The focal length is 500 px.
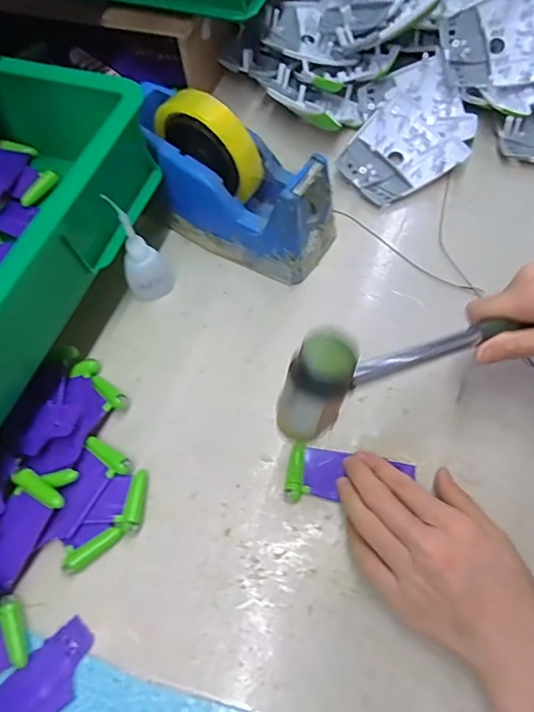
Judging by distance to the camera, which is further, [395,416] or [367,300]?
[367,300]

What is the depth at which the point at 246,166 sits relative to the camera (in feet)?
1.30

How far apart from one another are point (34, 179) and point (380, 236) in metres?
0.31

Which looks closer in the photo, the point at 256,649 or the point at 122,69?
the point at 256,649

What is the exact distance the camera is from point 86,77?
1.176ft

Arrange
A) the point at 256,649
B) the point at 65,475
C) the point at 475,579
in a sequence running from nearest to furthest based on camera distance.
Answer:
1. the point at 475,579
2. the point at 256,649
3. the point at 65,475

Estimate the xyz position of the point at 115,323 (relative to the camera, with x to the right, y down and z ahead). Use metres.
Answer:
(-0.131, -0.028, 0.430)

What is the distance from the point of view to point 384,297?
434mm

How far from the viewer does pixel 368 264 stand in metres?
0.45

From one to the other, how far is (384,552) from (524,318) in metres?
0.17

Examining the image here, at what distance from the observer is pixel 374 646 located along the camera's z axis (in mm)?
313

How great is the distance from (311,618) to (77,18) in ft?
1.96

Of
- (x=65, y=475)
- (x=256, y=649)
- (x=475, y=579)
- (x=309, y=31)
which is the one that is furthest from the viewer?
(x=309, y=31)

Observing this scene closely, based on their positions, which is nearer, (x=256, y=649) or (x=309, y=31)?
(x=256, y=649)

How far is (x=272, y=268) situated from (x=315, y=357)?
0.20m

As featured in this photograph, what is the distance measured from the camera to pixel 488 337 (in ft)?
1.05

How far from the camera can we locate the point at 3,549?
33.1 cm

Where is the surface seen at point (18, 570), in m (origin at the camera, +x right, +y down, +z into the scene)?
(-0.166, 0.143, 0.331)

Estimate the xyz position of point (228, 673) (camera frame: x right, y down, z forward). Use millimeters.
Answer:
(-24, 197, 309)

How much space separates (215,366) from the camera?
409 mm

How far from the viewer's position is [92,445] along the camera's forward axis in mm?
370

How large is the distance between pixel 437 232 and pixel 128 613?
39.9 cm

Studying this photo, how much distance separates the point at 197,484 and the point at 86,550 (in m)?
0.09
